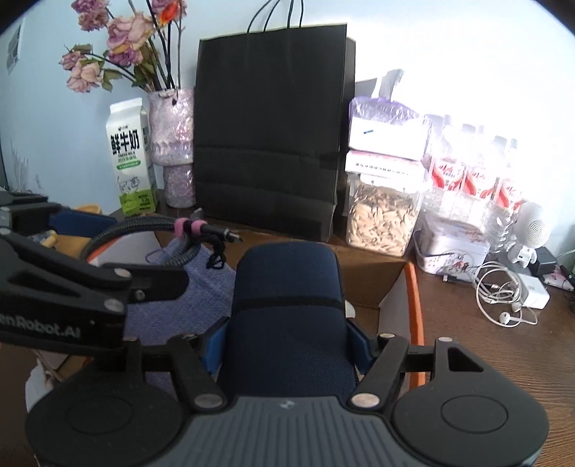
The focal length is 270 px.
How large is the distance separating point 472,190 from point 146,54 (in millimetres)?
582

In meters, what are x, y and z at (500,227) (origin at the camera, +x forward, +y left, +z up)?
(0.359, -0.375, 0.056)

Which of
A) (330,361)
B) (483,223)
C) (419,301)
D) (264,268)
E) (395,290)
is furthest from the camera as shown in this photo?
(483,223)

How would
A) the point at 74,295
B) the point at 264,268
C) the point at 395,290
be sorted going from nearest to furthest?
the point at 74,295 < the point at 264,268 < the point at 395,290

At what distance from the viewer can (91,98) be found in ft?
1.857

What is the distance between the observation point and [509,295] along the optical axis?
291mm

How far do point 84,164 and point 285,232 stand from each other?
2.814 feet

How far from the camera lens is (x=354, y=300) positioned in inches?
11.61

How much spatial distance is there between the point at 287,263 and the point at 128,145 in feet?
1.470

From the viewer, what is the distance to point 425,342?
0.251 m

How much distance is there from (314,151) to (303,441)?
0.362 m

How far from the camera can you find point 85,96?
0.566m

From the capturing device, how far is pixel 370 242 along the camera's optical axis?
389mm

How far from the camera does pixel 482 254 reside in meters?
0.318

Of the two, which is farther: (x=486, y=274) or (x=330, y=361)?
(x=486, y=274)

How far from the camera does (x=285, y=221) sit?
0.427 meters

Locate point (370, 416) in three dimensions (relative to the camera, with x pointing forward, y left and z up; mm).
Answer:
(50, -18, -35)

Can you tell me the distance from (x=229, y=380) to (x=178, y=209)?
46.9 centimetres

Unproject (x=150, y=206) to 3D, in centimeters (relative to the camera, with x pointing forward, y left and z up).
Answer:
(48.6, 27.9, 10.7)

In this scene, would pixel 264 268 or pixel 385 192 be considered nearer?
pixel 264 268

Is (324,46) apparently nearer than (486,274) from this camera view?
Yes

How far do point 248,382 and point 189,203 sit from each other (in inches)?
18.53

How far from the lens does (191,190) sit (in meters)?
0.494
